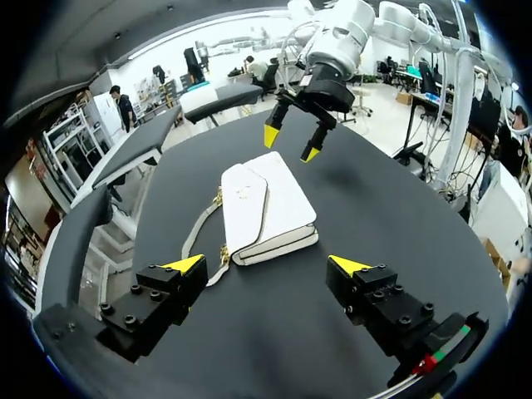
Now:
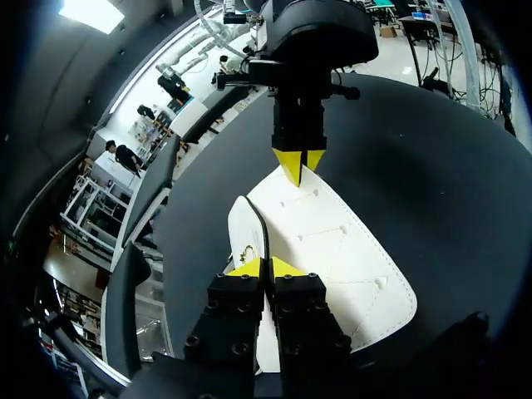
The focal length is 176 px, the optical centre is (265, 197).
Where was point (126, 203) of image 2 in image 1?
[104, 151]
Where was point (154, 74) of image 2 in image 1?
[184, 42]
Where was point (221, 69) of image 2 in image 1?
[242, 67]
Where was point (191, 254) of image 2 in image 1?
[175, 201]
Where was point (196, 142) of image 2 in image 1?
[194, 123]
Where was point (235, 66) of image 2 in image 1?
[256, 71]
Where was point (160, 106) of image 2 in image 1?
[173, 74]
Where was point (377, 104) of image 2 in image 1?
[342, 150]
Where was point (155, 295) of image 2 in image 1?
[101, 246]
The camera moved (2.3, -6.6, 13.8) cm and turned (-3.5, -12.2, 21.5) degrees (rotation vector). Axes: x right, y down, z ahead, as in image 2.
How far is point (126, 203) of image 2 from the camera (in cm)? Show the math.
In image 1: (104, 151)
Lens distortion: too large to triangulate
Depth ≈ 309.7 cm
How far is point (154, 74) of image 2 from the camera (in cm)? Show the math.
In image 1: (184, 42)
Lens distortion: too large to triangulate
Depth ≈ 312.5 cm
